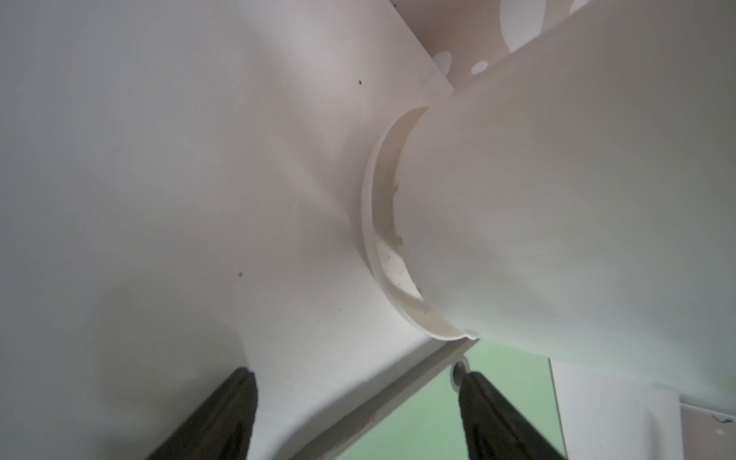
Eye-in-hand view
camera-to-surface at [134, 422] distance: 3.1 inches
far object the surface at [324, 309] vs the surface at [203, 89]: the surface at [324, 309]
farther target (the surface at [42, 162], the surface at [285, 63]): the surface at [285, 63]
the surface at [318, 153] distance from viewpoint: 5.0 inches
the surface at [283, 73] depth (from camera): 4.7 inches
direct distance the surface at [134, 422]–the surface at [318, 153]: 4.3 inches
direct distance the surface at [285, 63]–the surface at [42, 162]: 3.5 inches
